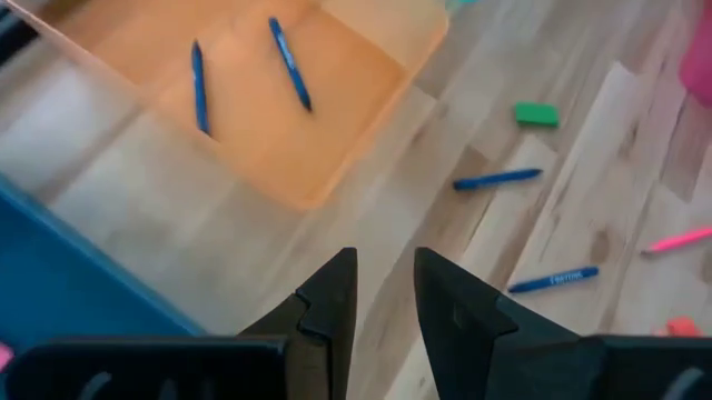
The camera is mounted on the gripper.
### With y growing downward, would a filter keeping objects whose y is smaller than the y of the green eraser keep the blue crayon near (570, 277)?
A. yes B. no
B

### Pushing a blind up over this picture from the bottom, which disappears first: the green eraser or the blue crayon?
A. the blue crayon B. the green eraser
A

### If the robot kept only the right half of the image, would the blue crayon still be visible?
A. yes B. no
A

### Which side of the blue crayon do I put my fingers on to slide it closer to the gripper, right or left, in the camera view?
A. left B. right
B

